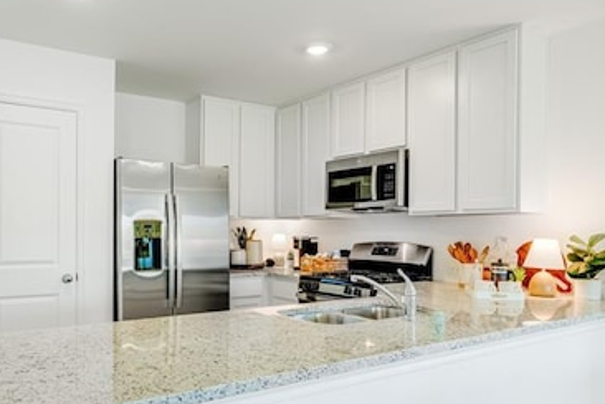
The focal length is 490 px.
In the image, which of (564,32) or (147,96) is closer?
(564,32)

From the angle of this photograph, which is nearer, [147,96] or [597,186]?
[597,186]

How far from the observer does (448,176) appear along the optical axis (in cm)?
328

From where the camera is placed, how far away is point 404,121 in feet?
11.7

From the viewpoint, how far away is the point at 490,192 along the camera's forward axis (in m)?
3.08

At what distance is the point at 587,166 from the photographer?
303 cm

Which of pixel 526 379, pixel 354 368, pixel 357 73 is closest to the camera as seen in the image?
pixel 354 368

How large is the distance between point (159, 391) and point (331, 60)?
9.10 feet

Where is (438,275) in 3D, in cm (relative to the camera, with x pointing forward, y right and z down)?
(374, 96, 54)

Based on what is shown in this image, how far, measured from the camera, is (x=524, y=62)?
299 cm

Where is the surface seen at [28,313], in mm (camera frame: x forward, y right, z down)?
(2825, -1699, 693)

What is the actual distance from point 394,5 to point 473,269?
1623 millimetres

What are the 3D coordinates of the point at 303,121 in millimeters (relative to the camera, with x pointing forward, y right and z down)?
(4375, -19, -690)

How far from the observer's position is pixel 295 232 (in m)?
4.98

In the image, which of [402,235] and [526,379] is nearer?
[526,379]

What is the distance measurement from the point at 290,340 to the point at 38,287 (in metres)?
2.04

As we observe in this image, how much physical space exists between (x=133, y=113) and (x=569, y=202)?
3.21 m

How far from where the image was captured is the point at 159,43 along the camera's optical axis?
2.97 meters

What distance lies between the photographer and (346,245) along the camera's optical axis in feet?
14.6

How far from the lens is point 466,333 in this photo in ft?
6.00

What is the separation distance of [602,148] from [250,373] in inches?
101

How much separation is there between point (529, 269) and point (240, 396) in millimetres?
2396

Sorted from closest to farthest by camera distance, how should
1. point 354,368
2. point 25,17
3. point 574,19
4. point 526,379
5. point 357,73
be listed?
point 354,368
point 526,379
point 25,17
point 574,19
point 357,73
